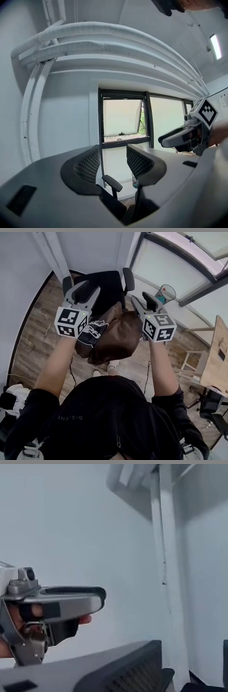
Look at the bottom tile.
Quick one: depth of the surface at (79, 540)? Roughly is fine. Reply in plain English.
About 5 ft.
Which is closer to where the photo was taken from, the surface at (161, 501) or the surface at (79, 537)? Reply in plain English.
The surface at (161, 501) sits closer.
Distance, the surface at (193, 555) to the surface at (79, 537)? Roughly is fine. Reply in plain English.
I get 3 ft.
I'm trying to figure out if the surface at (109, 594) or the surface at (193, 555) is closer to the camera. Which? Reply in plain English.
I'd say the surface at (193, 555).
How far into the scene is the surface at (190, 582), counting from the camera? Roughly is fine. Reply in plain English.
The surface at (190, 582) sits about 4 ft away.
